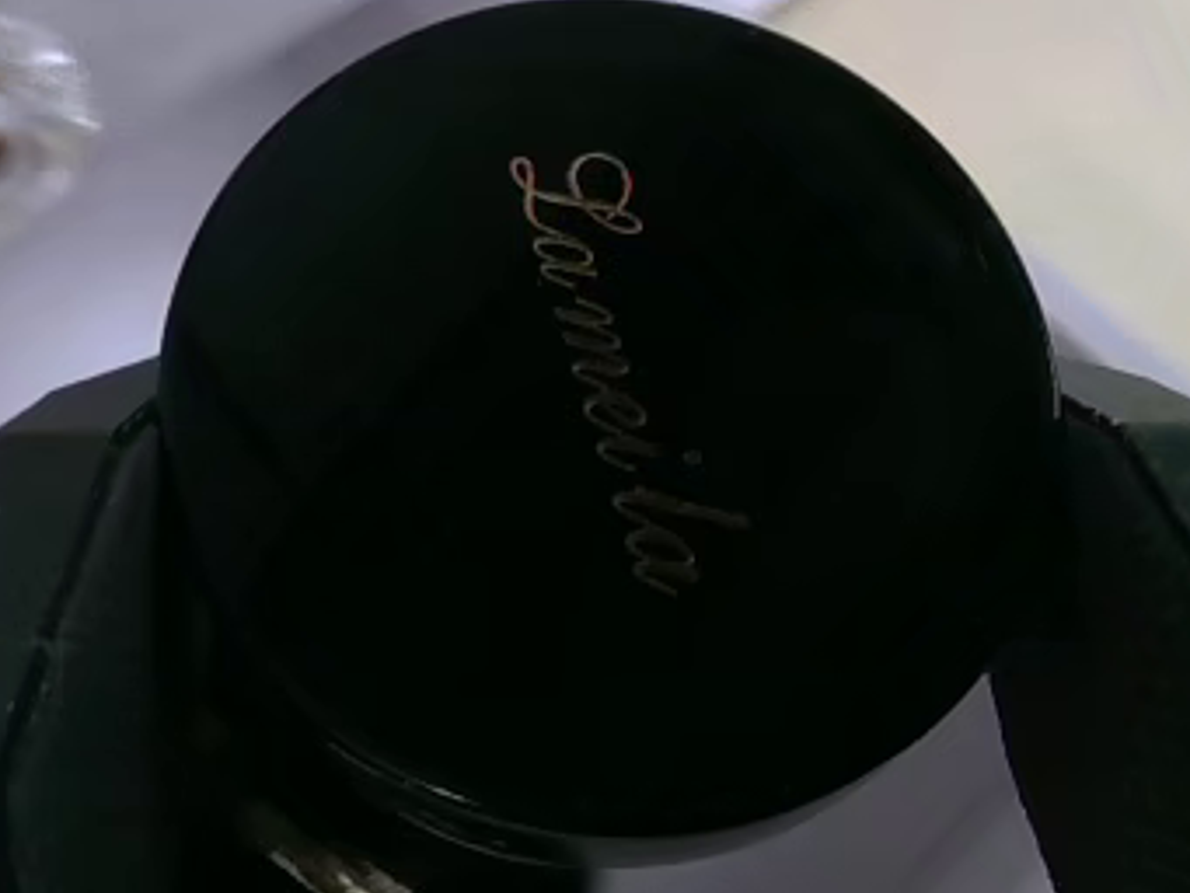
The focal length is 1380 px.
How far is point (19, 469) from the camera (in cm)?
7.5
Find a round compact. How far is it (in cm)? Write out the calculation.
Pixel: (612, 395)
Edges: (219, 616), (999, 226)
Span in pixels = √((999 − 219)² + (616 − 226)²) = 872 px
Actual span ≈ 5.0 cm
Distance = focal length × actual span ÷ span in pixels = 1380 × 5.0 ÷ 872 = 7.9 cm
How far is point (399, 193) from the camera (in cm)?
8.2
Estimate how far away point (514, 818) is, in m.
0.068
